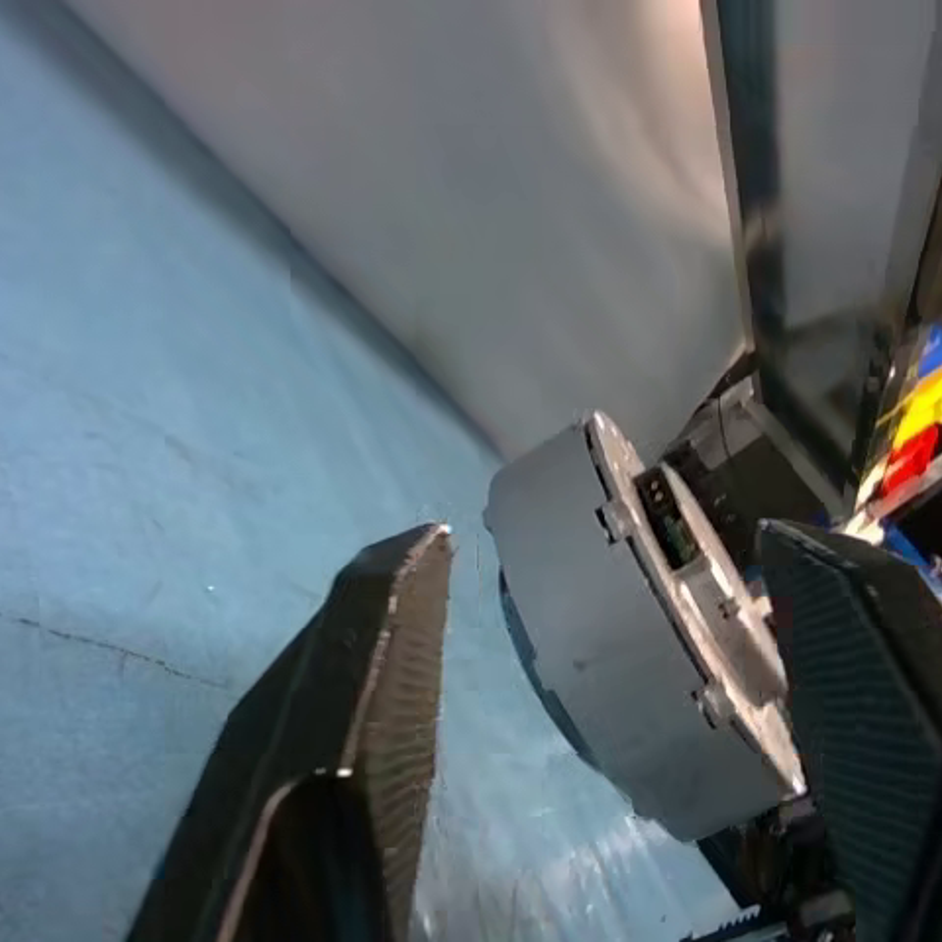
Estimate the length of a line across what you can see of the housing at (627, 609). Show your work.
True span ≈ 7.2 cm
Edge pixels: (528, 453), (757, 813)
Apparent span = sqrt((757 - 528)^2 + (813 - 453)^2) = 427 px
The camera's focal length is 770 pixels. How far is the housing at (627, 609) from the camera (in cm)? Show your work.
Depth = focal length * true span / apparent span = 770 * 7.2 / 427 = 13.0 cm
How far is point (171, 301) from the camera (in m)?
0.32
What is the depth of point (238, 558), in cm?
23.7
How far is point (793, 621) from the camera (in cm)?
9.6
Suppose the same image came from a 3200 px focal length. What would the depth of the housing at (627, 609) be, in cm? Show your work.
Depth = focal length * true span / apparent span = 3200 * 7.2 / 427 = 54.0 cm
